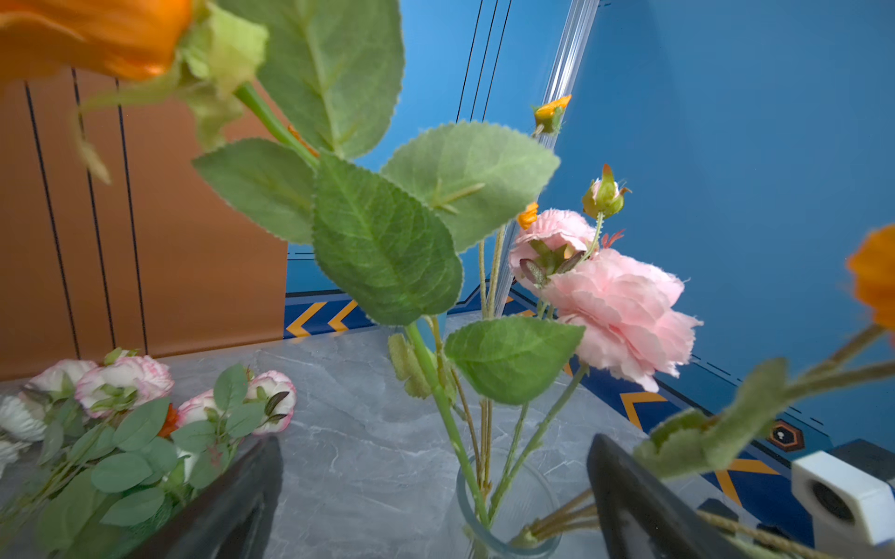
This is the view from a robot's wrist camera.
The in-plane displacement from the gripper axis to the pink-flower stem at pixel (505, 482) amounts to 0.047 m right and 0.119 m down.
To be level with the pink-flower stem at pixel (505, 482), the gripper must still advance 0.065 m.
